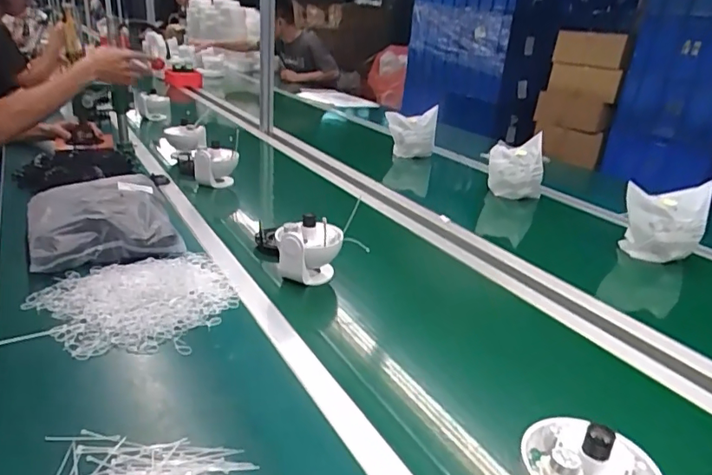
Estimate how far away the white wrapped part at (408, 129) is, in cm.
182.2
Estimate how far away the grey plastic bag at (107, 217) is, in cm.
103.3
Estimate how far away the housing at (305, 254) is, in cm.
93.0
